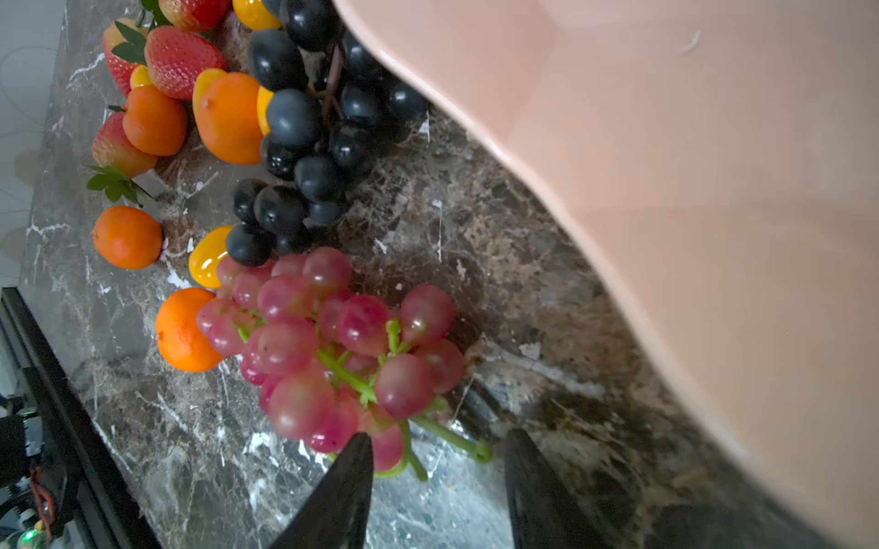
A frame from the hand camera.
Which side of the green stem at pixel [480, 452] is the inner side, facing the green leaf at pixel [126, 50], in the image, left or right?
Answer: left
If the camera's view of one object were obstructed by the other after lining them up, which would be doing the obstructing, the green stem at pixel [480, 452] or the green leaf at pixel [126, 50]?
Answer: the green stem
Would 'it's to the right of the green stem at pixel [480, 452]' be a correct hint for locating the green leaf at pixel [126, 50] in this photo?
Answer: no
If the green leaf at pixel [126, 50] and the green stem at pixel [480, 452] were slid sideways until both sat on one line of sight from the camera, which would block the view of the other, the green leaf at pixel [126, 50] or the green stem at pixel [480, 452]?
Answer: the green stem
